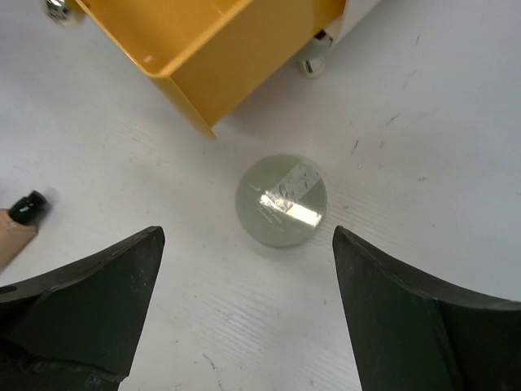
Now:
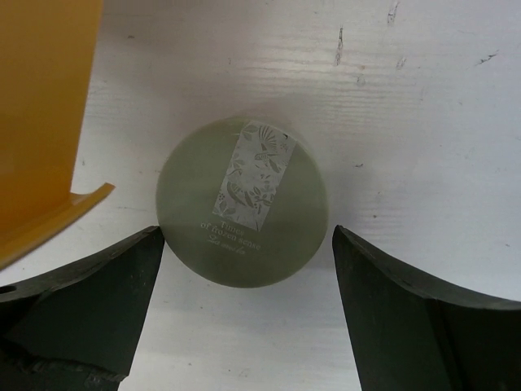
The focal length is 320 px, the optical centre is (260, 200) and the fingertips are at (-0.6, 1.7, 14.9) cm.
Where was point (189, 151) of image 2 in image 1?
[269, 163]
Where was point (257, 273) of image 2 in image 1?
[270, 235]
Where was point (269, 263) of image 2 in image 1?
[279, 232]
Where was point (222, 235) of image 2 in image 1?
[265, 208]
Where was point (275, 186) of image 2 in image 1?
[302, 195]
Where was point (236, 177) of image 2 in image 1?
[285, 183]
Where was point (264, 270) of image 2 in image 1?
[274, 234]
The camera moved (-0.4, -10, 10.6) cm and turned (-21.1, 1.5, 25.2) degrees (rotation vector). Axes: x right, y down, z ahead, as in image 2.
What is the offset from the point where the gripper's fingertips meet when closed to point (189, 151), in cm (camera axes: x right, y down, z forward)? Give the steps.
Match in image 1: (269, 163)
Lens distortion: small
With the camera's turn undone = (269, 163) rotated by (21.1, -1.5, -25.2) degrees = (215, 38)
Disparity in y = 38 - 151 = -113 px
Pixels from centre = 38 - 200 = -162 px
Depth = (focal length * move down - pixels from centre * move ahead) / disparity = (320 * (-10) - (-162) * 10.6) / (-113) = (-3200 - (-1717.2)) / (-113) = -1482.8 / (-113) = 13.1 cm
Right of the camera = (x - centre x) * depth / focal length = (189 - 260) * 13.1 / 320 = -2.9 cm
Down from the camera = (y - centre y) * depth / focal length = (151 - 200) * 13.1 / 320 = -2.0 cm
From the fingertips = (right, down, depth) - fingertips = (-2.9, -2.0, 13.1) - (-0.6, 1.7, 14.9) = (-2.3, -3.7, -1.8) cm
If I closed now, would that point be between the fingertips? no
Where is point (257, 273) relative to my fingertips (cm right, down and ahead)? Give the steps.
Match in image 1: (270, 235)
Lens distortion: small
With the camera's turn undone = (270, 235) rotated by (21.1, -1.5, -25.2) degrees = (250, 113)
Disparity in y = 113 - 273 = -160 px
Pixels from centre = 113 - 200 = -87 px
Depth = (focal length * move down - pixels from centre * move ahead) / disparity = (320 * (-10) - (-87) * 10.6) / (-160) = (-3200 - (-922.2)) / (-160) = -2277.8 / (-160) = 14.2 cm
Right of the camera = (x - centre x) * depth / focal length = (257 - 260) * 14.2 / 320 = -0.1 cm
Down from the camera = (y - centre y) * depth / focal length = (273 - 200) * 14.2 / 320 = 3.2 cm
From the fingertips = (right, down, depth) - fingertips = (-0.1, 3.2, 14.2) - (-0.6, 1.7, 14.9) = (0.5, 1.5, -0.7) cm
If I closed now, would that point be between the fingertips? yes
